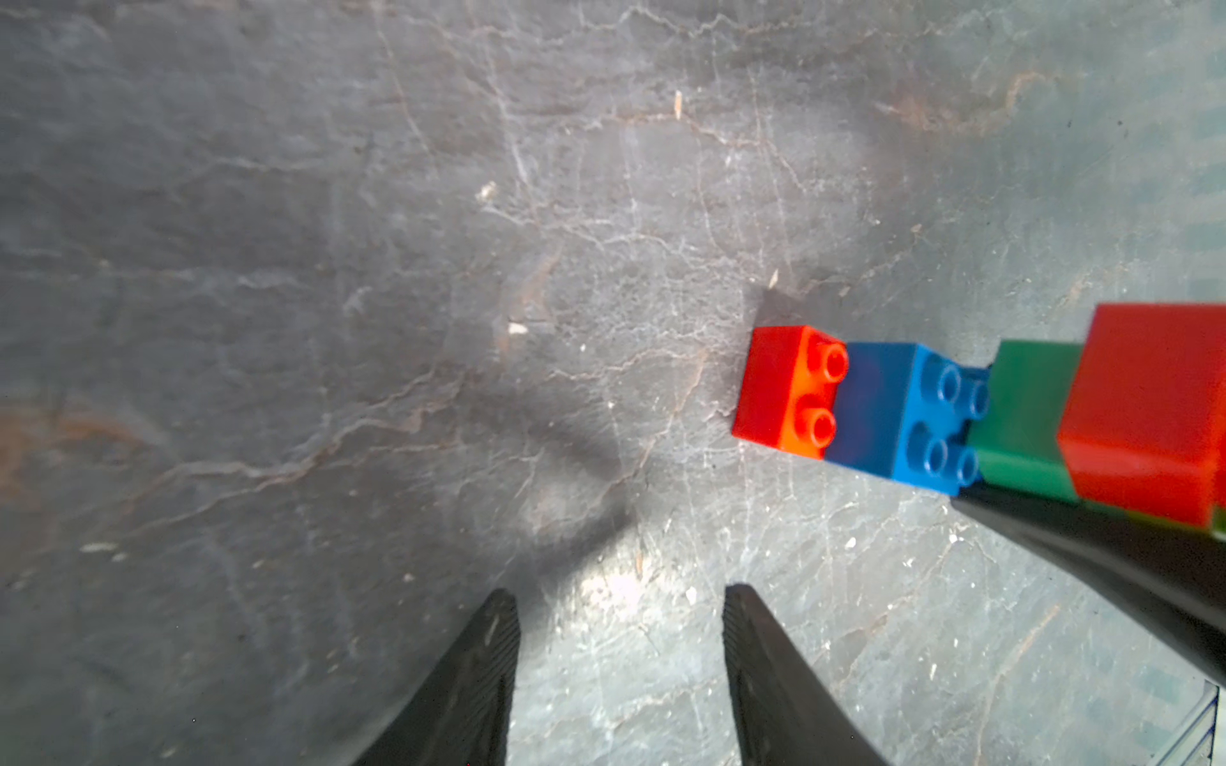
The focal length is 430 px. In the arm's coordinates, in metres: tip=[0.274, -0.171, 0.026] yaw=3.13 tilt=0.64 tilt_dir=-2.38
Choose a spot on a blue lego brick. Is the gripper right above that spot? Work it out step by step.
Blue lego brick: pixel (908, 403)
Going straight down, the gripper lands at: (588, 584)
Offset right in the image ≈ 0.065 m
Offset up in the image ≈ 0.044 m
Image right, in the arm's axes = (cos(yaw), sin(yaw)) = (cos(3.13), sin(3.13)) = (-1.000, 0.012)
Image up, in the arm's axes = (-sin(yaw), cos(yaw)) = (-0.012, -1.000)
Move = offset right · image right + offset up · image up = 0.065 · (-1.000, 0.012) + 0.044 · (-0.012, -1.000) = (-0.066, -0.043) m
Target = tip + move = (0.274, -0.171) + (-0.066, -0.043) = (0.208, -0.214) m
Length of the move = √((-0.066)² + (-0.043)²) = 0.079 m
Lined up (within 0.02 m)? 0.079 ≥ 0.02, so no
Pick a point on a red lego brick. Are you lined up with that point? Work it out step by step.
Red lego brick: pixel (798, 360)
Going straight down, the gripper lands at: (588, 584)
Offset right in the image ≈ 0.050 m
Offset up in the image ≈ 0.053 m
Image right, in the arm's axes = (cos(yaw), sin(yaw)) = (cos(3.13), sin(3.13)) = (-1.000, 0.012)
Image up, in the arm's axes = (-sin(yaw), cos(yaw)) = (-0.012, -1.000)
Move = offset right · image right + offset up · image up = 0.050 · (-1.000, 0.012) + 0.053 · (-0.012, -1.000) = (-0.051, -0.052) m
Target = tip + move = (0.274, -0.171) + (-0.051, -0.052) = (0.223, -0.223) m
Length of the move = √((-0.051)² + (-0.052)²) = 0.073 m
Lined up (within 0.02 m)? 0.073 ≥ 0.02, so no
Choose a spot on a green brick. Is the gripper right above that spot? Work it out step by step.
Green brick: pixel (1011, 440)
Going straight down, the gripper lands at: (588, 584)
Offset right in the image ≈ 0.091 m
Offset up in the image ≈ 0.034 m
Image right, in the arm's axes = (cos(yaw), sin(yaw)) = (cos(3.13), sin(3.13)) = (-1.000, 0.012)
Image up, in the arm's axes = (-sin(yaw), cos(yaw)) = (-0.012, -1.000)
Move = offset right · image right + offset up · image up = 0.091 · (-1.000, 0.012) + 0.034 · (-0.012, -1.000) = (-0.091, -0.033) m
Target = tip + move = (0.274, -0.171) + (-0.091, -0.033) = (0.183, -0.204) m
Length of the move = √((-0.091)² + (-0.033)²) = 0.097 m
Lined up (within 0.02 m)? 0.097 ≥ 0.02, so no
